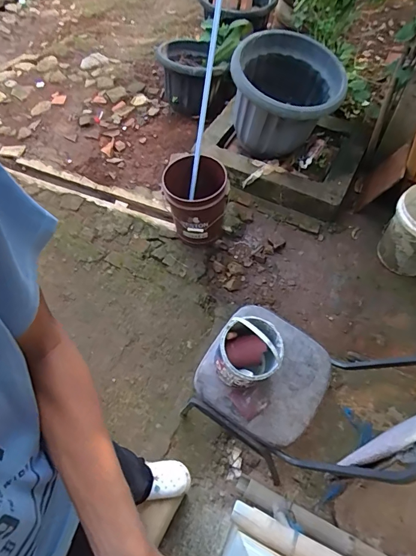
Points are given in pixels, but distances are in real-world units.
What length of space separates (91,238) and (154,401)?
0.945 meters

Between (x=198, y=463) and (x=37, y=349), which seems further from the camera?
(x=198, y=463)

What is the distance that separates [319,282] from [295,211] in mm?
433

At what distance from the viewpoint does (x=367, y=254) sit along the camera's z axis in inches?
78.85

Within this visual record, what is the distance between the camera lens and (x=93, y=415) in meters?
0.418

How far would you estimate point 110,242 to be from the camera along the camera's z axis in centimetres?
205.2

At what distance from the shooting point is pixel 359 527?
134.5cm

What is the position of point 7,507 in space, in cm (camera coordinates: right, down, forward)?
(-18.2, 20.8, 35.0)

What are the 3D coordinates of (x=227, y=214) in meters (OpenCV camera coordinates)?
(0.107, -0.349, 2.103)

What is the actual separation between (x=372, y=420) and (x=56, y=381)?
58.82 inches

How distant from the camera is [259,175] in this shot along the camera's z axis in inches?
81.76

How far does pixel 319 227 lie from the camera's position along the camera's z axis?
2.084 metres

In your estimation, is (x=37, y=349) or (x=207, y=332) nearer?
(x=37, y=349)

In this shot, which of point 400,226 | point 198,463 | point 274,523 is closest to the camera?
point 274,523

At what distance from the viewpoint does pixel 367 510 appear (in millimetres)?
1382

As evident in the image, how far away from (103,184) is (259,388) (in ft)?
5.154

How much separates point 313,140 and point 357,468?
1.866 meters

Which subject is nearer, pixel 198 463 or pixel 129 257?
pixel 198 463

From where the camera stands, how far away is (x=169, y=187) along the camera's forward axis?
5.907 feet

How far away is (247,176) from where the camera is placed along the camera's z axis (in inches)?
82.99

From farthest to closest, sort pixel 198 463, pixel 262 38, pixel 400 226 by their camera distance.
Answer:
pixel 262 38
pixel 400 226
pixel 198 463

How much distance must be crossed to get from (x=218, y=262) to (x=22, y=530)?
168.8 cm

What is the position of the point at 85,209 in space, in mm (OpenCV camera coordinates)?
(-688, -382, 2158)
